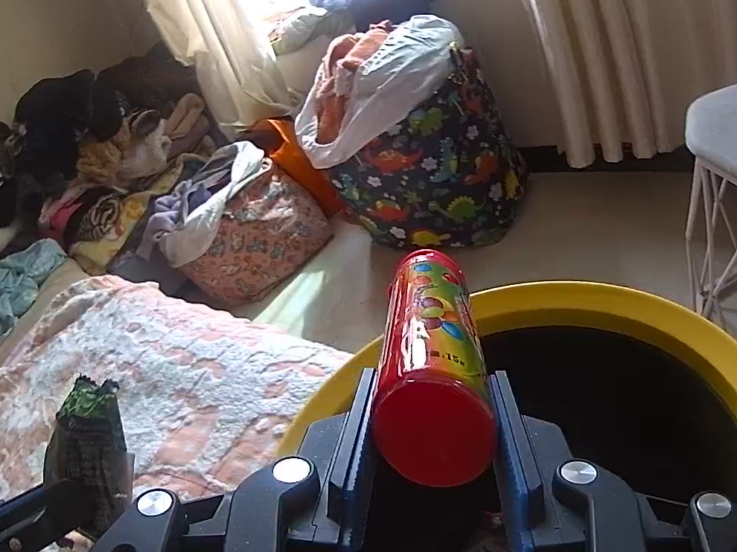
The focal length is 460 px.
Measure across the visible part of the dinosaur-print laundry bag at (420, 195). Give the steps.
Real size ≈ 49.9 cm
Endpoints: (376, 239), (500, 118)
Size in pixels = √((500 − 376)² + (239 − 118)²) = 173 px
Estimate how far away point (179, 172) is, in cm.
159.6
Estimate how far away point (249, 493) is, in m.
0.070
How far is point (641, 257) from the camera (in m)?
1.013
